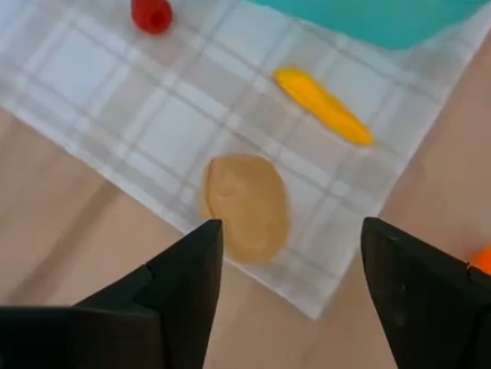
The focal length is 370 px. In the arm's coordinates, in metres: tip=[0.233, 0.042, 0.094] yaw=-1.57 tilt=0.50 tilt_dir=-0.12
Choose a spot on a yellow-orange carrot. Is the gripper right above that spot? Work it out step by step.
Yellow-orange carrot: at (321, 106)
Going straight down, the gripper lands at: (263, 232)
Offset right in the image: about 0.035 m
Offset up in the image: about 0.069 m
Image right, in the arm's axes = (cos(yaw), sin(yaw)) = (cos(-1.57), sin(-1.57)) = (0.001, -1.000)
Image up, in the arm's axes = (-sin(yaw), cos(yaw)) = (1.000, 0.001)
Move = offset right * image right + offset up * image up = 0.035 * (0.001, -1.000) + 0.069 * (1.000, 0.001) = (0.069, -0.035) m
New position = tip + move = (0.233, 0.042) + (0.069, -0.035) = (0.302, 0.007) m
Length of the move = sqrt(0.069^2 + (-0.035)^2) = 0.077 m
Lined up (within 0.02 m)? 0.077 >= 0.02, so no
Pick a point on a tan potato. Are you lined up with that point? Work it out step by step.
Tan potato: at (246, 205)
Going straight down, the gripper lands at: (263, 232)
Offset right in the image: about -0.008 m
Offset up in the image: about 0.013 m
Image right, in the arm's axes = (cos(yaw), sin(yaw)) = (cos(-1.57), sin(-1.57)) = (0.001, -1.000)
Image up, in the arm's axes = (-sin(yaw), cos(yaw)) = (1.000, 0.001)
Move = offset right * image right + offset up * image up = -0.008 * (0.001, -1.000) + 0.013 * (1.000, 0.001) = (0.013, 0.008) m
New position = tip + move = (0.233, 0.042) + (0.013, 0.008) = (0.246, 0.050) m
Length of the move = sqrt(0.013^2 + 0.008^2) = 0.015 m
Lined up (within 0.02 m)? 0.015 < 0.02, so yes
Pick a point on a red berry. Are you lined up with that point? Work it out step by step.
Red berry: at (149, 11)
Going straight down, the gripper lands at: (263, 232)
Offset right in the image: about -0.062 m
Offset up in the image: about 0.122 m
Image right, in the arm's axes = (cos(yaw), sin(yaw)) = (cos(-1.57), sin(-1.57)) = (0.001, -1.000)
Image up, in the arm's axes = (-sin(yaw), cos(yaw)) = (1.000, 0.001)
Move = offset right * image right + offset up * image up = -0.062 * (0.001, -1.000) + 0.122 * (1.000, 0.001) = (0.122, 0.062) m
New position = tip + move = (0.233, 0.042) + (0.122, 0.062) = (0.355, 0.104) m
Length of the move = sqrt(0.122^2 + 0.062^2) = 0.137 m
Lined up (within 0.02 m)? 0.137 >= 0.02, so no
